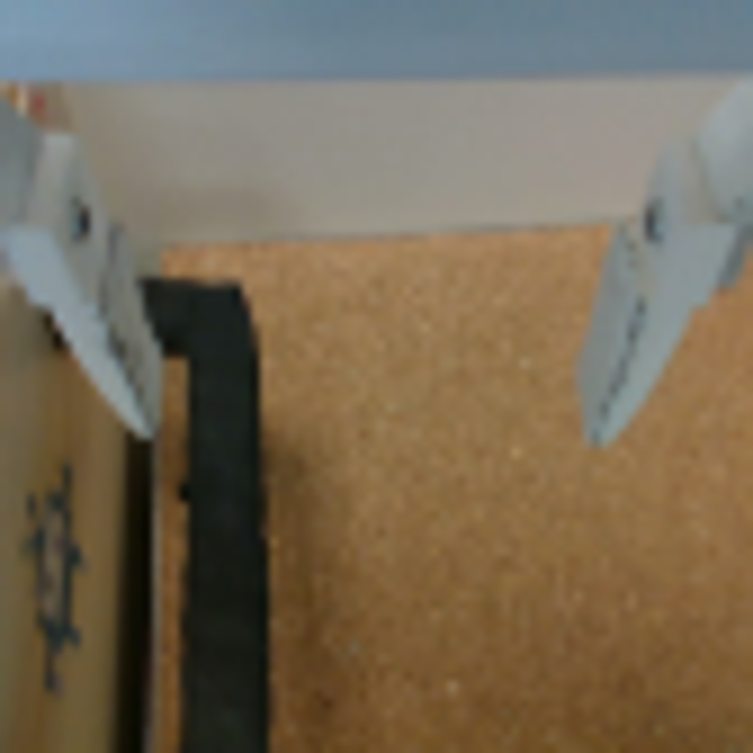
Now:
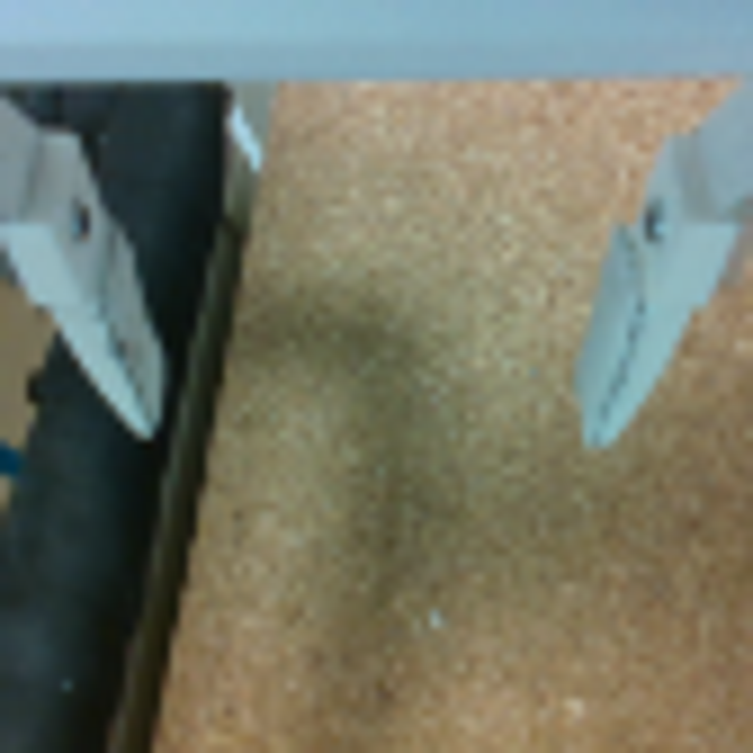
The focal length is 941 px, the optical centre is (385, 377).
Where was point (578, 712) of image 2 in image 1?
[452, 695]
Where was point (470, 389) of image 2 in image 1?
[346, 492]
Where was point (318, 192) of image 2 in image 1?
hidden
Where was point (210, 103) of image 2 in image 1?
[250, 314]
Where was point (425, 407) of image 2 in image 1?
[317, 507]
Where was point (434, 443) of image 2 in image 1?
[328, 531]
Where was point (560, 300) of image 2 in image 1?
[396, 427]
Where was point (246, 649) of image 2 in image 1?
hidden
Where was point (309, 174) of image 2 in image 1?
hidden
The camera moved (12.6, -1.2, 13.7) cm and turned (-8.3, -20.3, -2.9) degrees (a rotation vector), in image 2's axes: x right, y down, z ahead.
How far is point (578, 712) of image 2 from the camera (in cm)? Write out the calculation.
In image 1: (452, 695)
Lens distortion: small
Without the rotation = (452, 695) rotated by (8.3, 20.3, 2.9) degrees = (787, 581)
Shift in x = 787 − 578 = 209 px
Pixels from centre = 787 − 385 = 402 px
Depth = (focal length × move right − pixels from centre × move ahead) ÷ shift = (941 × 12.6 − 402 × 13.7) ÷ 209 = (11856.6 − 5507.4) ÷ 209 = 6349.2 ÷ 209 = 30.4 cm
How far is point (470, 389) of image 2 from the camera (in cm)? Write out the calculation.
In image 1: (346, 492)
Lens distortion: small
Without the rotation = (346, 492) rotated by (8.3, 20.3, 2.9) degrees = (686, 363)
Shift in x = 686 − 470 = 216 px
Pixels from centre = 686 − 385 = 301 px
Depth = (focal length × move right − pixels from centre × move ahead) ÷ shift = (941 × 12.6 − 301 × 13.7) ÷ 216 = (11856.6 − 4123.7) ÷ 216 = 7732.9 ÷ 216 = 35.8 cm
